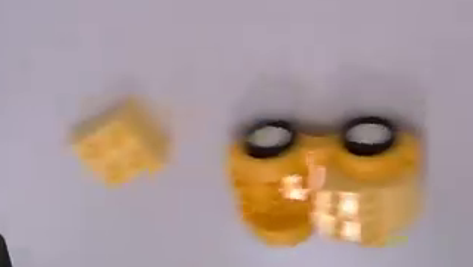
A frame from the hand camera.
The yellow lego car is the target; the vertical direction the small yellow block at (x=121, y=142) needs to travel in the image is down.
Which way the small yellow block at (x=121, y=142) moves to reach the yellow lego car, left or right in the image: right.
